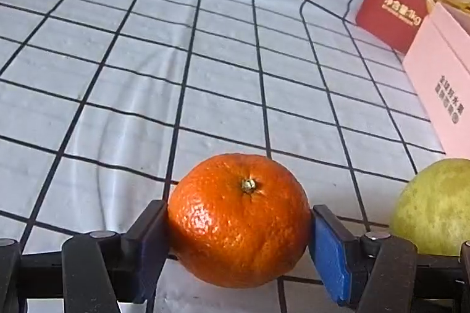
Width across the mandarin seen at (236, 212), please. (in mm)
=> Close to 43 millimetres.
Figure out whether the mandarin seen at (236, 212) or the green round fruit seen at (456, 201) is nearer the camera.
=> The closer one is the mandarin.
